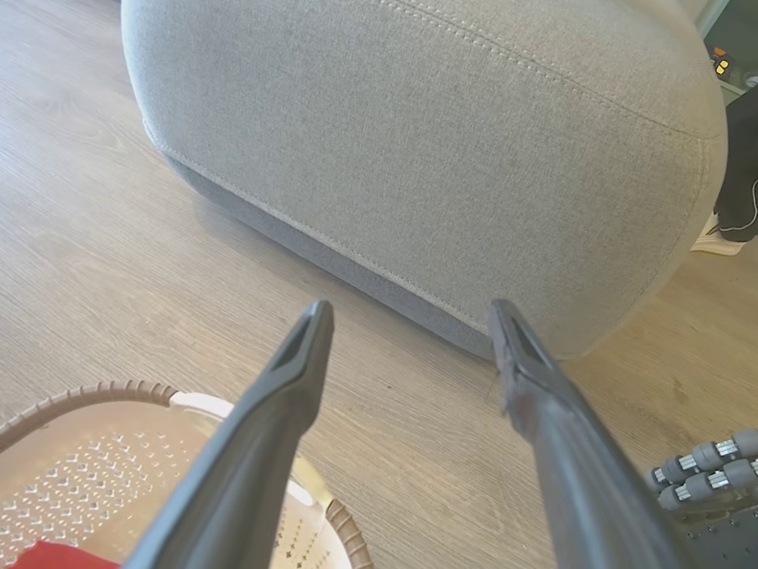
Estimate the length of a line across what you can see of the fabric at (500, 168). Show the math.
Real size ≈ 50.3 cm
Edges: (189, 168), (723, 168)
Size in the image = 723 − 189 = 534 px
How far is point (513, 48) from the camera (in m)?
0.267
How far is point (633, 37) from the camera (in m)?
0.289
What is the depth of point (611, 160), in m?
0.267
